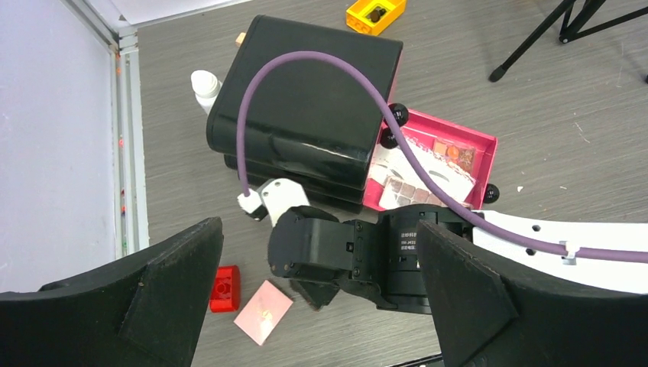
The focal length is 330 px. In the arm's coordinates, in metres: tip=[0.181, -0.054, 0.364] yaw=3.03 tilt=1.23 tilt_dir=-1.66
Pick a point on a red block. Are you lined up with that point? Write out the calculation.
Red block: at (225, 290)
Spot straight below the gripper: (337, 282)
Gap right in the picture: about -0.152 m
Gap up in the picture: about -0.014 m
Picture right, in the arm's axes = (cos(yaw), sin(yaw)) = (cos(3.03), sin(3.03)) = (-0.994, 0.111)
Picture up, in the arm's axes = (-sin(yaw), cos(yaw)) = (-0.111, -0.994)
Move = gap right * picture right + gap up * picture up = -0.152 * (-0.994, 0.111) + (-0.014) * (-0.111, -0.994) = (0.153, -0.003) m
Target = tip + move = (0.181, -0.054) + (0.153, -0.003) = (0.334, -0.057) m
Distance to move = sqrt(0.153^2 + (-0.003)^2) = 0.153 m
Lined up (within 0.02 m)? 0.153 >= 0.02, so no
